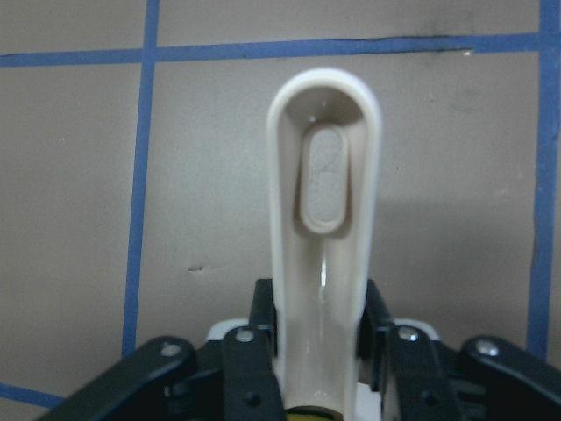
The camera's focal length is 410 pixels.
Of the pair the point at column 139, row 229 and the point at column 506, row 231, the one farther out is the point at column 139, row 229.
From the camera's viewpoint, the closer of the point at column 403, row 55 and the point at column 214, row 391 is the point at column 214, row 391.
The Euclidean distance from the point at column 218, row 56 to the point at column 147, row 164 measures 89 mm.
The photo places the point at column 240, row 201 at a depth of 266 mm.
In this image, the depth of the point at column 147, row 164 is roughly 283 mm.
